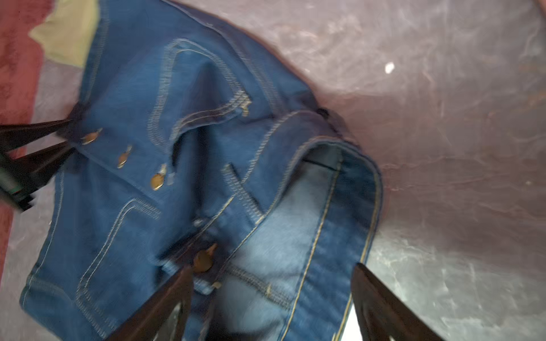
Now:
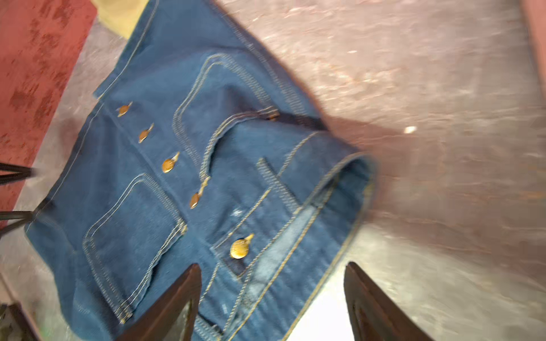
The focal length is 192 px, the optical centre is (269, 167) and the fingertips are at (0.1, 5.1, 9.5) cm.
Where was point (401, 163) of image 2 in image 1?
[389, 106]
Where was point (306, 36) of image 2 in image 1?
[258, 5]
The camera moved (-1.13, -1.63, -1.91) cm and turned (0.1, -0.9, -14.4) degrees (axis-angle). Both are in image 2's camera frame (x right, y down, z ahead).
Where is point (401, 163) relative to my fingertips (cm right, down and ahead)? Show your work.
In image 1: (389, 106)
Lens distortion: small, but non-square pixels can throw off triangulation
Estimated depth ≈ 17.3 cm
Right of the camera = (x - centre x) × depth / focal length = (401 - 269) × 17.3 / 192 = 11.9 cm
Down from the camera = (y - centre y) × depth / focal length = (163 - 167) × 17.3 / 192 = -0.4 cm
Offset = (right, down, depth) - fingertips = (11.9, -0.4, 17.3) - (0.1, 5.1, 9.5) = (11.8, -5.5, 7.8) cm
Between the fingers? no
